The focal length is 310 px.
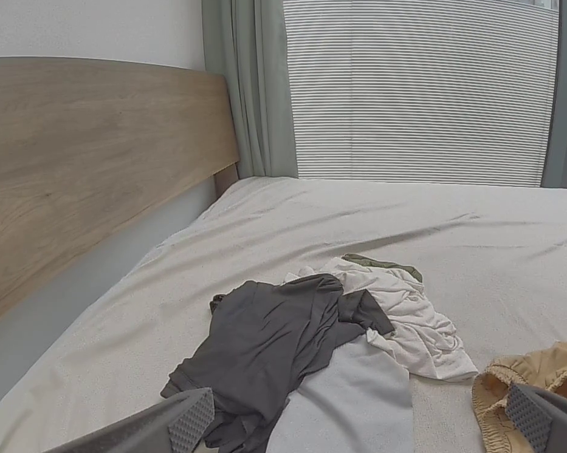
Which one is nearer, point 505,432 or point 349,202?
point 505,432

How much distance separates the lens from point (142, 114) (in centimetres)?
82.2

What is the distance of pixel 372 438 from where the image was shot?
0.984 feet

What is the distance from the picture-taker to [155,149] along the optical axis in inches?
34.71

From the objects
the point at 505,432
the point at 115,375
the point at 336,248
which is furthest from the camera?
the point at 336,248

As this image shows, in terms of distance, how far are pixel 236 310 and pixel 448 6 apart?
1.565 metres

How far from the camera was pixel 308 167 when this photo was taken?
5.149ft

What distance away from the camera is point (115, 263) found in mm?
752

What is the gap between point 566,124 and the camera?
110.2 centimetres

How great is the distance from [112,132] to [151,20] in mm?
485

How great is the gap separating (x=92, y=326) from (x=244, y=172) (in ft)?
3.506

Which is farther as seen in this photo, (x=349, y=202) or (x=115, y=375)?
(x=349, y=202)

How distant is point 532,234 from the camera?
2.365 feet

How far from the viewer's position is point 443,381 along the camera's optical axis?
36.7 cm

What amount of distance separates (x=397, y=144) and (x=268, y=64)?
708 mm

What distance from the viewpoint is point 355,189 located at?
4.027ft

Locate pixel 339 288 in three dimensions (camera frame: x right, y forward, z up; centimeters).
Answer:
(9.5, 53.5, -10.7)

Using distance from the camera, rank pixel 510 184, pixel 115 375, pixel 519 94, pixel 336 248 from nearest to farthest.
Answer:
pixel 115 375, pixel 336 248, pixel 519 94, pixel 510 184

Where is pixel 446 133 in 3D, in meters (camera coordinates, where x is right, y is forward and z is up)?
(0.784, 1.375, 0.468)

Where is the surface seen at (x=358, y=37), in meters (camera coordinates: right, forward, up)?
(0.317, 1.309, 0.888)

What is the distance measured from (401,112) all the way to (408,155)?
8.40 inches

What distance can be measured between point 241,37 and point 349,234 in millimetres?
976

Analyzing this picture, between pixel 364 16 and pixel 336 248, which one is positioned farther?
pixel 364 16
